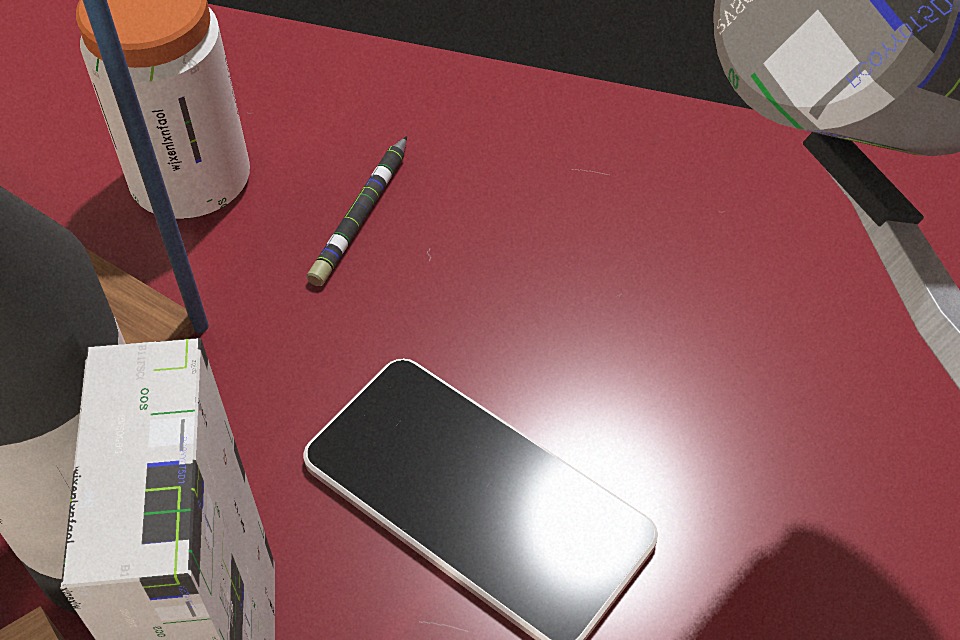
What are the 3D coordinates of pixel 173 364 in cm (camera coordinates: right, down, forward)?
(-10.2, 1.5, 40.4)

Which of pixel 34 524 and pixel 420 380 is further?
pixel 420 380

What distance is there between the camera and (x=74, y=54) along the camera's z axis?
29.86 inches

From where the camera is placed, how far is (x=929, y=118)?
1.222 feet

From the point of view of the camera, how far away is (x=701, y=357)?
62.1cm

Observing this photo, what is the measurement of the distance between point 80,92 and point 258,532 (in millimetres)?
355

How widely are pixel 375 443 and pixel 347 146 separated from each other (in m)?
0.207

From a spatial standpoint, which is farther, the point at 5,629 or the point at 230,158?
the point at 230,158

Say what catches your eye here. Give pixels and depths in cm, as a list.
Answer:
- phone (483, 502): 56.4 cm
- pen (356, 214): 66.7 cm

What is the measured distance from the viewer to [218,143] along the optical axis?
0.642 m

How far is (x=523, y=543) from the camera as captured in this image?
1.809ft

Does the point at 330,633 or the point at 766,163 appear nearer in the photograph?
the point at 330,633

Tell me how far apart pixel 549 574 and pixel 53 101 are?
424 mm

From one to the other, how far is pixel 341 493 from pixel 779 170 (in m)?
0.316

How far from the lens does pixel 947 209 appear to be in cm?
68.0

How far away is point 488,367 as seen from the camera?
61.8 cm

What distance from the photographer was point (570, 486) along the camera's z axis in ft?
1.865

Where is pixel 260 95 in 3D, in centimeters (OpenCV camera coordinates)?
(-13.3, -13.6, 73.6)
